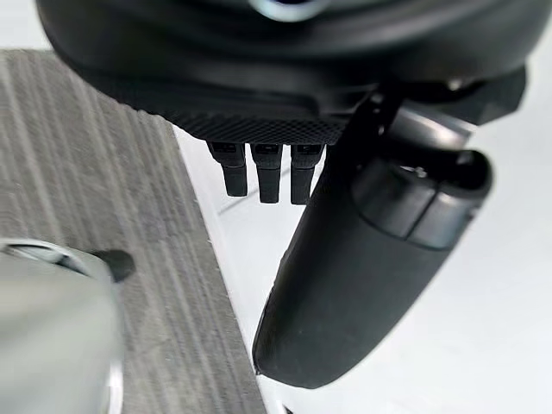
- What is the depth value of the spot at pixel (249, 401)? Tell me briefly.
- Roughly 63 cm from the viewpoint.
- Depth reading at the spot at pixel (231, 168)? Tell me briefly.
- That's 14 cm.
- Tell me how far into the scene the spot at pixel (211, 33) sits, measured from the camera. Tell me briefly.
- 4 cm or so.
- How much distance separates the camera from the spot at pixel (328, 49)? Tell me briefly.
- That's 4 cm.
